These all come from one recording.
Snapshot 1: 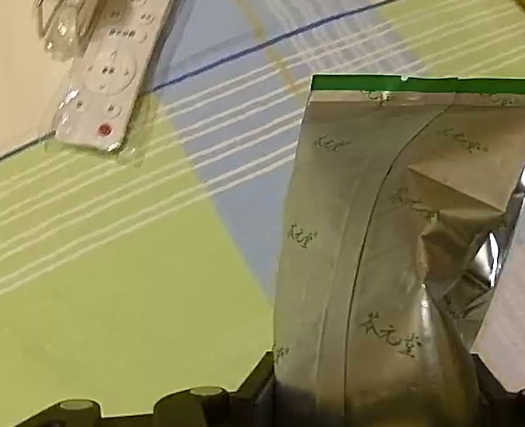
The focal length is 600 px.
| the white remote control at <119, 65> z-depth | 31 centimetres. |
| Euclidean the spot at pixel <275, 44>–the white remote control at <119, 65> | 9 centimetres. |
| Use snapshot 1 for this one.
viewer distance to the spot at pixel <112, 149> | 30 centimetres. |
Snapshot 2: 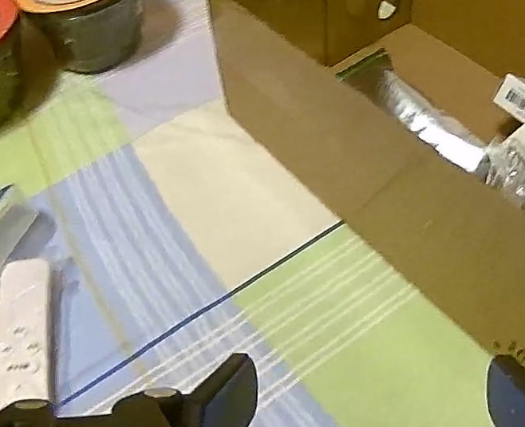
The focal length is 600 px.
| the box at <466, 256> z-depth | 29 centimetres. |
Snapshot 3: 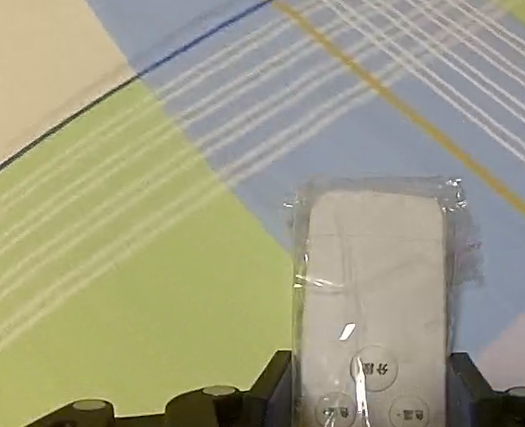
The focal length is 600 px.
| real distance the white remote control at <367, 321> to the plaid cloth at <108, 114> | 14 centimetres. |
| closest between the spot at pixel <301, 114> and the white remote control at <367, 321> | The white remote control at <367, 321>. |
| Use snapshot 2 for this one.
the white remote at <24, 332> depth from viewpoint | 35 centimetres. |
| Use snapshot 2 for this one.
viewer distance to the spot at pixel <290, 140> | 40 centimetres. |
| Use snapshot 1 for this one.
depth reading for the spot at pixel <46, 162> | 30 centimetres. |
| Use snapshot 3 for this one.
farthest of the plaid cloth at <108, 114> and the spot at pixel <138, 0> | The spot at pixel <138, 0>. |
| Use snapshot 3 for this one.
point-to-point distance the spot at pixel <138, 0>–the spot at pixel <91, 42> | 3 centimetres. |
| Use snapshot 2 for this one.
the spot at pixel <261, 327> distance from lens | 36 centimetres. |
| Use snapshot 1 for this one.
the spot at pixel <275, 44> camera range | 33 centimetres. |
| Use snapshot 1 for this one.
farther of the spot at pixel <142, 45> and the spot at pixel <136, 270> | The spot at pixel <142, 45>. |
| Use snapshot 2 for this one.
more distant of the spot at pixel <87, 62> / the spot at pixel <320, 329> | The spot at pixel <87, 62>. |
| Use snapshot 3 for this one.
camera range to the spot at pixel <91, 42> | 25 centimetres. |
